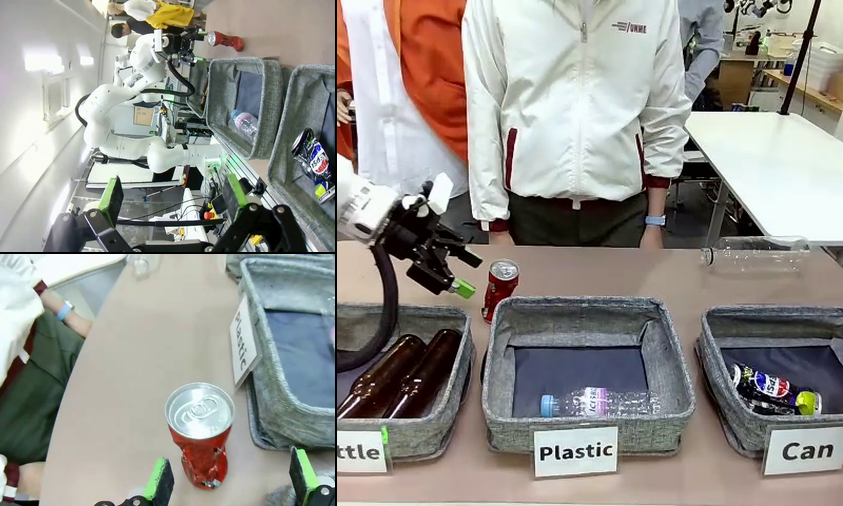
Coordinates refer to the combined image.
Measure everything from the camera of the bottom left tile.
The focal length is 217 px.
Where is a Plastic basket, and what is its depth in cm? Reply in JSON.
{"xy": [275, 422], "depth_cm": 20.8}
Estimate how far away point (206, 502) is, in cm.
23.5
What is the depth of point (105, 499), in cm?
25.0
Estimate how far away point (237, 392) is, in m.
0.30
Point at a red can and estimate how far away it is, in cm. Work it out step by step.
Location: (198, 434)
Opposite edges: (170, 432), (226, 439)
Size in pixels = √((226 − 170)² + (439 − 432)²) = 56 px
Physical size ≈ 4.1 cm
Depth = focal length × physical size ÷ size in pixels = 217 × 4.1 ÷ 56 = 15.9 cm
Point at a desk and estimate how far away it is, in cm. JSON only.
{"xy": [119, 404], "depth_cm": 31.5}
